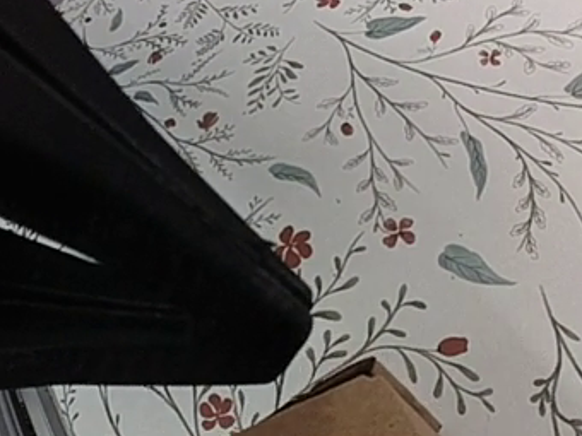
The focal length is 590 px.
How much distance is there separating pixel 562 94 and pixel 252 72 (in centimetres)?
16.5

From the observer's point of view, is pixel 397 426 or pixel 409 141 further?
pixel 409 141

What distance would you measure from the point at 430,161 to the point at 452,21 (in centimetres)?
9.0

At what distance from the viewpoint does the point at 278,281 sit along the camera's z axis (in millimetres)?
78

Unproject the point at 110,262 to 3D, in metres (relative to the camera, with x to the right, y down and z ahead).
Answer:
(-0.022, 0.005, 0.068)

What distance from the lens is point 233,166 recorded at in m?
0.287

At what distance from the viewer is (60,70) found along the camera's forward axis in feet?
0.218

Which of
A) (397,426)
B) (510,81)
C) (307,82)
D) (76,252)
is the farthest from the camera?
(307,82)

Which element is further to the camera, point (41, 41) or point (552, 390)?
point (552, 390)

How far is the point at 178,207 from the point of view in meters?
0.069

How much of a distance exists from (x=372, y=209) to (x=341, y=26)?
0.122 metres

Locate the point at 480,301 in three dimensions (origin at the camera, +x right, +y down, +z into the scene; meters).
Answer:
(0.072, 0.031, 0.212)

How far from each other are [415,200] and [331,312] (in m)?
0.059

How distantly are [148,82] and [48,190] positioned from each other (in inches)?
12.02

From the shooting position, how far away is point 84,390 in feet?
0.823

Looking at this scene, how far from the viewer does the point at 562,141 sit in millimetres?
232

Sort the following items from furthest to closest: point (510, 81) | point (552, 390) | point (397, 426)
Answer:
1. point (510, 81)
2. point (552, 390)
3. point (397, 426)

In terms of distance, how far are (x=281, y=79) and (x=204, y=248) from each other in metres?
0.250

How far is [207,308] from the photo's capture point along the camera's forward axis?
0.075 meters

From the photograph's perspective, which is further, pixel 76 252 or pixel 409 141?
pixel 409 141

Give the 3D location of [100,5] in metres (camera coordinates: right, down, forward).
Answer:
(-0.148, -0.169, 0.424)

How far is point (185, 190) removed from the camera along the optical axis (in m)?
0.072

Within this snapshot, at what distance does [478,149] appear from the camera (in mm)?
244
